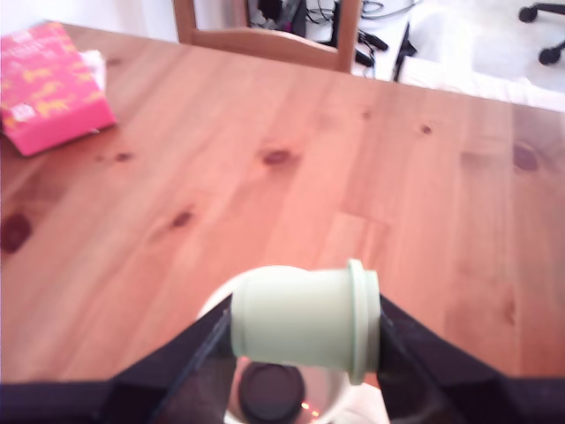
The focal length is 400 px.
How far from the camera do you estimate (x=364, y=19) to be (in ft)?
4.079

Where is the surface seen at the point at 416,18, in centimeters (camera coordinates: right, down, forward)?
(49.2, -74.0, 150.2)

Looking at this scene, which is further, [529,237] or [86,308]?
[529,237]

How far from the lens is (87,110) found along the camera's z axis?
378 millimetres

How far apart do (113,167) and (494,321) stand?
0.339 m

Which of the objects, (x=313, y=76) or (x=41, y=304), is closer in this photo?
(x=41, y=304)

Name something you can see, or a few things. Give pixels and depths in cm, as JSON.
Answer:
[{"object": "mint capsule", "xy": [304, 318], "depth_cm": 11.1}, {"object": "black capsule", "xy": [268, 390], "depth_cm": 20.5}]

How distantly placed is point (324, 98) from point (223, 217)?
188mm

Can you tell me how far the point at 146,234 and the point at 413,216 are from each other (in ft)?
0.725

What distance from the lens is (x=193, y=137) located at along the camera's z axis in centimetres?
39.6

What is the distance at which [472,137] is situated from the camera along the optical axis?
0.392 meters

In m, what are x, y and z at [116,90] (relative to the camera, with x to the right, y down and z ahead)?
(-0.186, -0.138, 0.443)

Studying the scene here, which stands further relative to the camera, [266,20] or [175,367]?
[266,20]

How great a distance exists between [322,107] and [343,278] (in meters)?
0.335

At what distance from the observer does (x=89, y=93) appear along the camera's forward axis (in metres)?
0.383

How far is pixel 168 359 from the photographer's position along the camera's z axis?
8.6 cm

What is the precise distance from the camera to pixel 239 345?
0.378 feet

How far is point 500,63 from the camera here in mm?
1689
